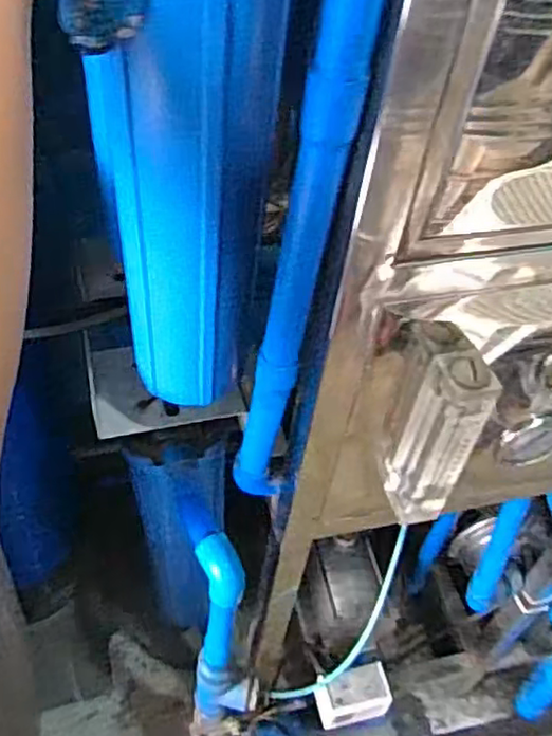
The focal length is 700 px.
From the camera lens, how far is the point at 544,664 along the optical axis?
1.122 metres

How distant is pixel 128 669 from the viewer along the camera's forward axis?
1185 millimetres

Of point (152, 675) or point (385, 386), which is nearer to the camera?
point (385, 386)

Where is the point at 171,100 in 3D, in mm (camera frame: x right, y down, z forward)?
(-60, -154, 384)

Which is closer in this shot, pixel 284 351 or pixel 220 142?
pixel 220 142

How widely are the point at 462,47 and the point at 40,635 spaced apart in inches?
43.90

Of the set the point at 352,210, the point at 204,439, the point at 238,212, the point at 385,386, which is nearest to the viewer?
the point at 352,210

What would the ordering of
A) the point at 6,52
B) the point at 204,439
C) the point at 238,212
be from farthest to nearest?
the point at 204,439 → the point at 238,212 → the point at 6,52

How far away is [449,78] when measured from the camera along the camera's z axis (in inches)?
12.57

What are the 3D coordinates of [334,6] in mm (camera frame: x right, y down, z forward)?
(26, -158, 294)

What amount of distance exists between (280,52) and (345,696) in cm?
76.6

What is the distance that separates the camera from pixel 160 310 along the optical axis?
0.522m

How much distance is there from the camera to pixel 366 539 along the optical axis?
109.8cm

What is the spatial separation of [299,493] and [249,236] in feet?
0.713

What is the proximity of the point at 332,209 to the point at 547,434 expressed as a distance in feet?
1.088

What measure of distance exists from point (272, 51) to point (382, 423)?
0.312m

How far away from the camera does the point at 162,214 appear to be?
0.449 metres

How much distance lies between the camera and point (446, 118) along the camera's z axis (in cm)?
33.6

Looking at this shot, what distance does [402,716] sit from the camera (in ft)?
3.910

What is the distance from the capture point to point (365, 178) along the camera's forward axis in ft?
1.156

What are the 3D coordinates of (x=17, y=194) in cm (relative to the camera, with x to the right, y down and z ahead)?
(-12.0, -8.1, 30.8)

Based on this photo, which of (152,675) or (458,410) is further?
(152,675)

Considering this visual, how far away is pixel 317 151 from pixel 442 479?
284 millimetres
